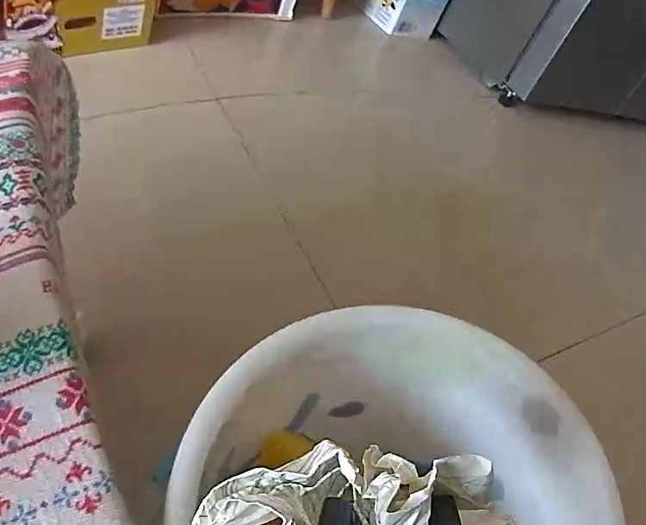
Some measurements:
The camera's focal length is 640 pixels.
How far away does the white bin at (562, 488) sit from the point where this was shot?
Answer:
~21.6 centimeters.
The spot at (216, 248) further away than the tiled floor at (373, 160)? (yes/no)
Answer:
No.
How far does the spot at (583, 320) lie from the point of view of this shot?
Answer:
~76.5 centimeters.
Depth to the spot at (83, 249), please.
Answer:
~59.7 centimeters.
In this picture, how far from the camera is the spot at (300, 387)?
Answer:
~23.5 centimeters.
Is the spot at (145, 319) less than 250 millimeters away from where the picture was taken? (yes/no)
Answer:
No.
